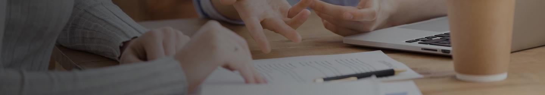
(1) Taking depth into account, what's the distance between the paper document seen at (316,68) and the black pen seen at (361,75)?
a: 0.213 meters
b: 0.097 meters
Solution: b: 0.097 meters
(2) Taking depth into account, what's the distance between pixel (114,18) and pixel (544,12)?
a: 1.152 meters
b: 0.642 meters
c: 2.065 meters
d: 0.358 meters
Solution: b: 0.642 meters
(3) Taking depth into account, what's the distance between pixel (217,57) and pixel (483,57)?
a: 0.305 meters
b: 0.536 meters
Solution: a: 0.305 meters
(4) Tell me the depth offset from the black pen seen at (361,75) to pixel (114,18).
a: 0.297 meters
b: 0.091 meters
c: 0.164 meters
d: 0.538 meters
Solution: a: 0.297 meters
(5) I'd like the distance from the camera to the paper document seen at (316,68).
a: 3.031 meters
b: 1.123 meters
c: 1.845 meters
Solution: b: 1.123 meters
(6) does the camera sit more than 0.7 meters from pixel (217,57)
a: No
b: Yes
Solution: b: Yes
